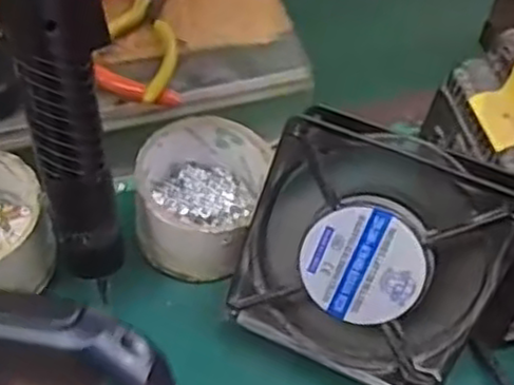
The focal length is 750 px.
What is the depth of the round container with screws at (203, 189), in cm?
44.8
